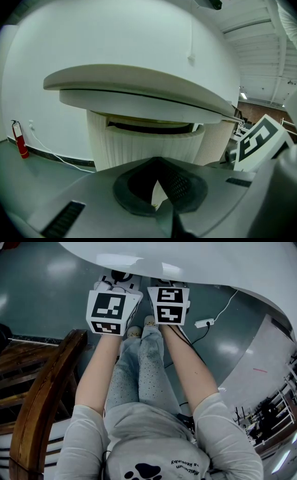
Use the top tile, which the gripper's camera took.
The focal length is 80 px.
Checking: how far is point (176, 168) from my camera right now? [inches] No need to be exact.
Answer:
3in
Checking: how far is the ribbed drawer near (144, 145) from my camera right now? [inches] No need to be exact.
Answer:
4in
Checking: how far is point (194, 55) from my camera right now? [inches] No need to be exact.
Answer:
24in
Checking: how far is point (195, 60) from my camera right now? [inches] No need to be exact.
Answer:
26in
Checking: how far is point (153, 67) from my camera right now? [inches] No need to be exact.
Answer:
23in
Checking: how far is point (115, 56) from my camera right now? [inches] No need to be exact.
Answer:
19in
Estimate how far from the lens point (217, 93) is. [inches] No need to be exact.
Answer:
35in
